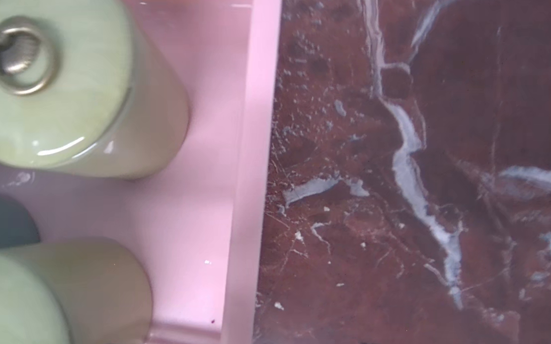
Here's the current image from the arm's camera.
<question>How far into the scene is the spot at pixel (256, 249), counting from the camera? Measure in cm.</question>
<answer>approximately 12.1 cm</answer>
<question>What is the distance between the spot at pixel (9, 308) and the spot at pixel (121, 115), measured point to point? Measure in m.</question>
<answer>approximately 0.078 m</answer>
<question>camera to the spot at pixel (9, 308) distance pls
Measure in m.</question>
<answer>approximately 0.112 m</answer>
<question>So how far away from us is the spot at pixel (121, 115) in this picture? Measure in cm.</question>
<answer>approximately 12.6 cm</answer>
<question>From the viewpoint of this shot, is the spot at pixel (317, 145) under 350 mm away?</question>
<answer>yes</answer>
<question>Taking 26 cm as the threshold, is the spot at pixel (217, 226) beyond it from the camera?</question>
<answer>no</answer>
